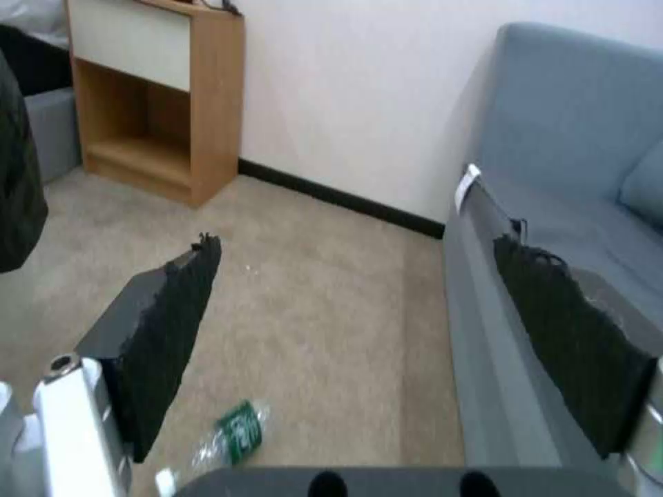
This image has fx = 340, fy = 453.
Relative to the camera, the point at [618, 39] sits at a depth of 970 mm.
Measured from the camera, the farther of the point at [41, 66] and the point at [463, 304] is the point at [41, 66].
From where the picture was taken, the point at [233, 121] is about 1222 mm away.
The point at [523, 30] sits 925 mm from the camera.
